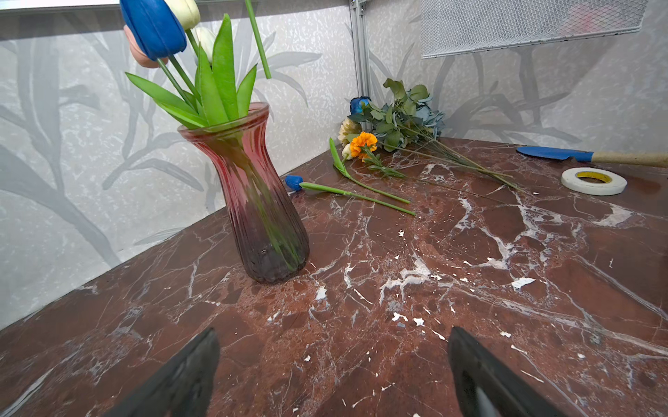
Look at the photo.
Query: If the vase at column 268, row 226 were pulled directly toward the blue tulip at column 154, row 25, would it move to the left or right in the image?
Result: left
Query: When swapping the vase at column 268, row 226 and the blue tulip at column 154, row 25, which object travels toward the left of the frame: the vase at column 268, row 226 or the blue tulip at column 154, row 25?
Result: the vase
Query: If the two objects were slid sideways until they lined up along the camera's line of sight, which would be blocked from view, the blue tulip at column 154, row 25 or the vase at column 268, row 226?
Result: the vase
